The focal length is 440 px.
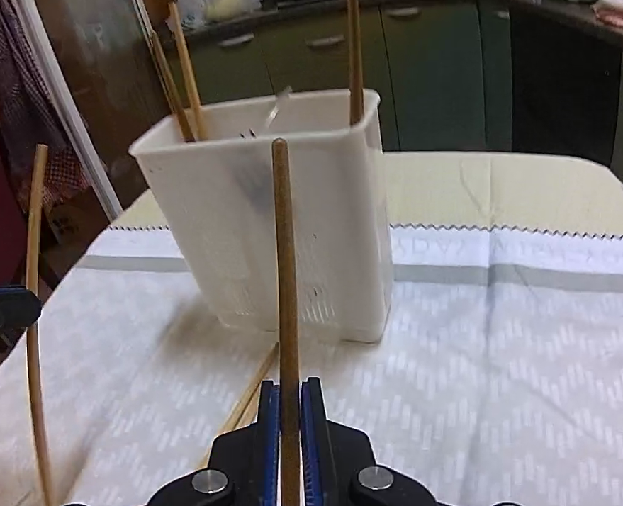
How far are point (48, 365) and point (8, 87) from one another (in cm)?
108.0

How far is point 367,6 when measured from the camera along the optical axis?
1.467 metres

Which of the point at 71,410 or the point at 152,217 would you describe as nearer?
the point at 71,410

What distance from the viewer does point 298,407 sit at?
0.112m

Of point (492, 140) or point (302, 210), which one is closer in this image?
point (302, 210)

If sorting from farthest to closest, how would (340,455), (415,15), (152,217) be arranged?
(415,15)
(152,217)
(340,455)

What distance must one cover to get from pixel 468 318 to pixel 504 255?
0.260 ft

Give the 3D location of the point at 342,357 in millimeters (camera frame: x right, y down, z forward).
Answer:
(22, 71, 293)

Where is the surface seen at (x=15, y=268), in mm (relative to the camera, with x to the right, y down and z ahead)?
(-903, 29, 1120)

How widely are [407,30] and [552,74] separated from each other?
2.120 ft

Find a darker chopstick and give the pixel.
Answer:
(285, 263)

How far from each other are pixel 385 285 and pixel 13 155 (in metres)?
1.318

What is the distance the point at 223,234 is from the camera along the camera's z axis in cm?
26.5

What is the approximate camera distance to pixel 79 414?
0.951 feet

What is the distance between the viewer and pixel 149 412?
28.3cm

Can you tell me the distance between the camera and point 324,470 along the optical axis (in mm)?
81

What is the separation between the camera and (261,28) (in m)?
1.514

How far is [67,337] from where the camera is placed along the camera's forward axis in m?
0.365
